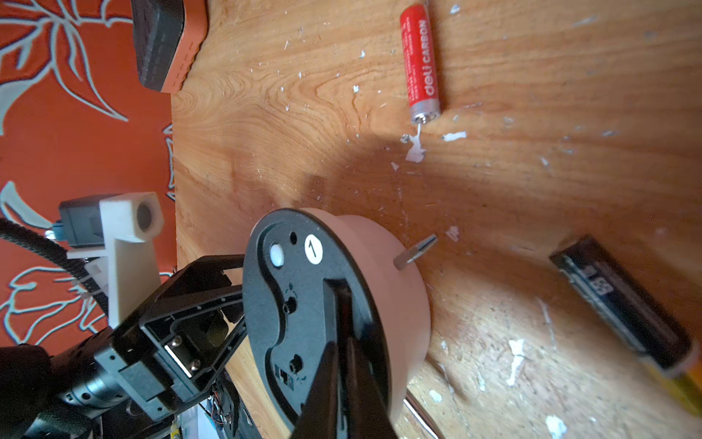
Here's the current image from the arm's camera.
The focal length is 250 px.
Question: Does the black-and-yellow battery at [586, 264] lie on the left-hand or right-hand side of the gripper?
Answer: Right.

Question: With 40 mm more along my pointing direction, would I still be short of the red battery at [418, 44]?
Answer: yes

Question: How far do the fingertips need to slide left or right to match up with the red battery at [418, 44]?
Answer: Probably 33 mm right.

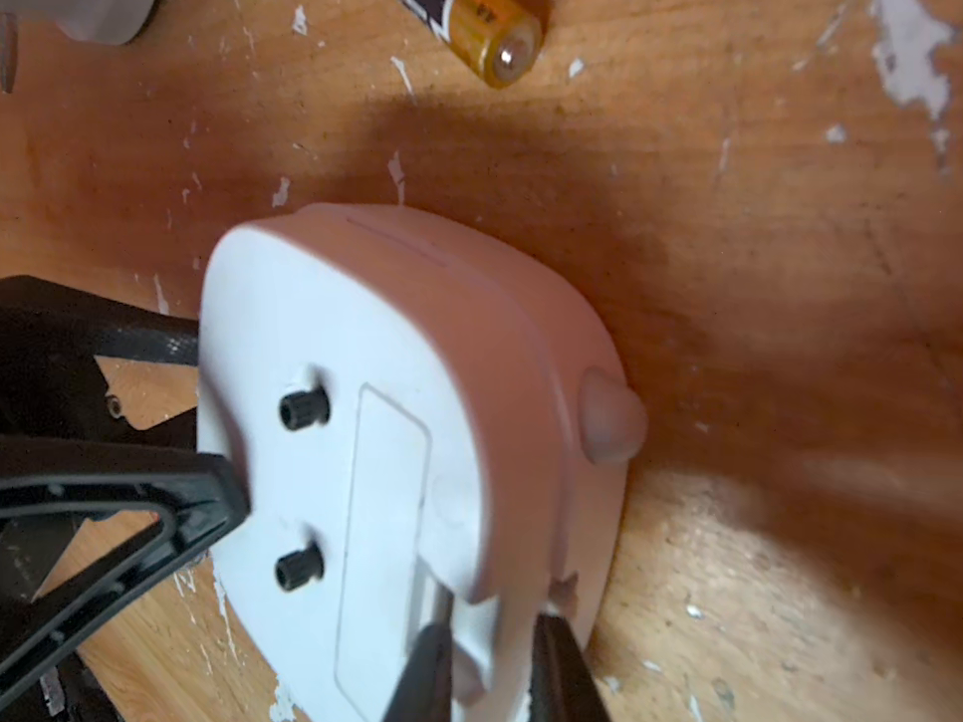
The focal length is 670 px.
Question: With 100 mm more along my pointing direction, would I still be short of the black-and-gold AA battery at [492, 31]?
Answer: no

